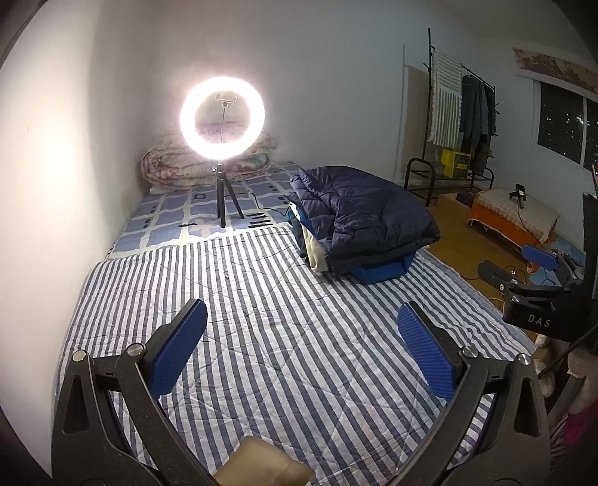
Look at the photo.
For this photo, is the rolled floral duvet near (x=176, y=168) or the folded dark navy puffer coat near (x=364, y=221) closer to the camera?
the folded dark navy puffer coat

Give the depth of the point at (x=414, y=180) relative to the camera. Measure in centimeters.
about 209.6 cm

Estimate the true distance between the blue-and-white striped quilt near (x=262, y=337) and the rolled floral duvet near (x=176, y=168). Measure in centimeters.
about 100.8 cm

Say how far the point at (x=193, y=252) is from the folded dark navy puffer coat near (x=364, y=221). Measure in centimeters.
about 47.1 cm

Guess how far the tripod near (x=222, y=112) is from the lens. Measure in centimeters.
about 62.2 cm

In this picture, how far from the camera is the point at (x=201, y=57) (centimeters)?
about 103.3 cm

